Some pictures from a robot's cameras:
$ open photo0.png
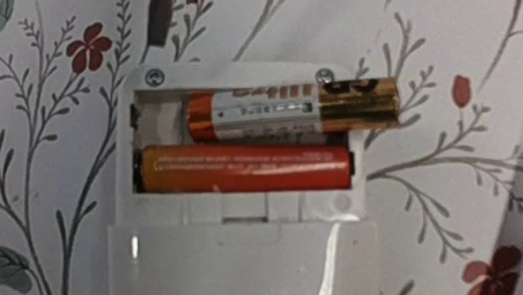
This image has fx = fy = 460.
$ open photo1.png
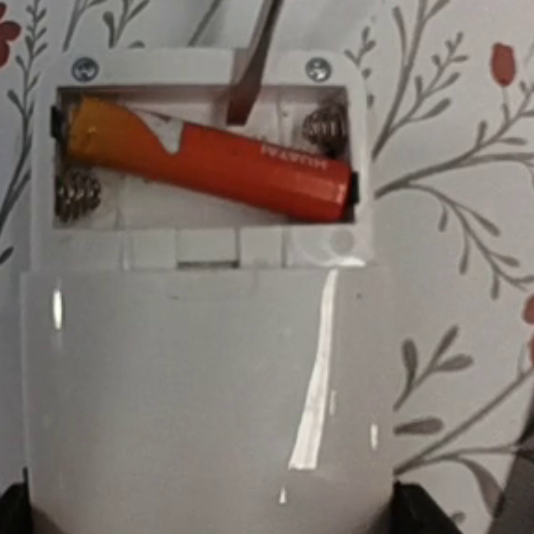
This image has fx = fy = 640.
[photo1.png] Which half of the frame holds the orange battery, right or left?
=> left
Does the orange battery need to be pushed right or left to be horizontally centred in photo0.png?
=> right
